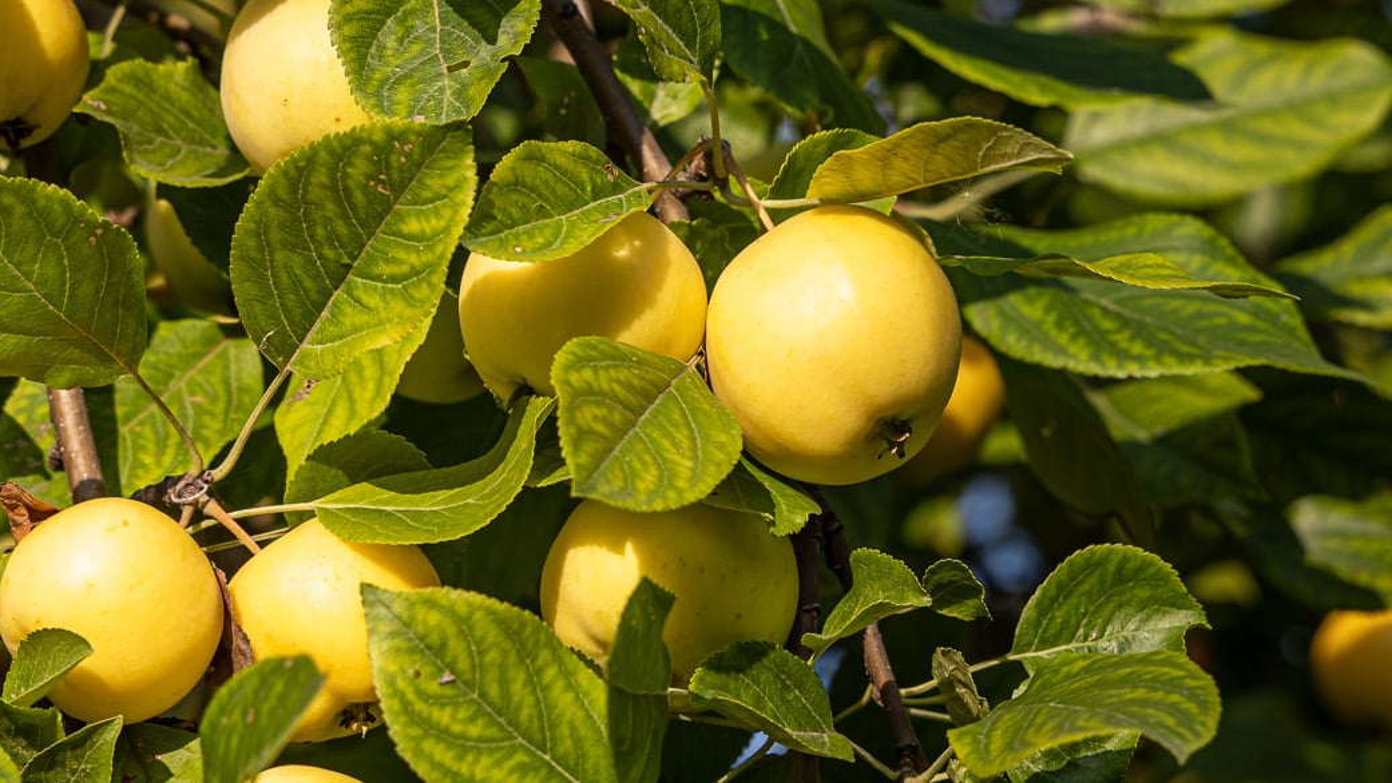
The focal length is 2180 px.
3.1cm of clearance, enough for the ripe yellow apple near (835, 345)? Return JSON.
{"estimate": false}
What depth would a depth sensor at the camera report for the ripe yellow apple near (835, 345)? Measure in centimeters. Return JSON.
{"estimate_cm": 52.8}
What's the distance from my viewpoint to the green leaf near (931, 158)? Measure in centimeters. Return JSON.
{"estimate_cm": 53.4}
